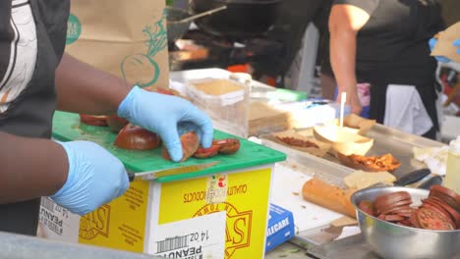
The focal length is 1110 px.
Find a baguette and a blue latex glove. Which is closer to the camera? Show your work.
Baguette: at (328, 196), depth ~ 251.7 cm
Blue latex glove: at (166, 118), depth ~ 217.7 cm
Comparison: 217.7 < 251.7
Closer: blue latex glove
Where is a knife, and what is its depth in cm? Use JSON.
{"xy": [169, 172], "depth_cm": 202.0}
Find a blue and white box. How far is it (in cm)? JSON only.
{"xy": [279, 227], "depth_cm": 232.0}
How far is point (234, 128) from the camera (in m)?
2.951
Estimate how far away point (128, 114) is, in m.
2.211
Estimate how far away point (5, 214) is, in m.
1.942
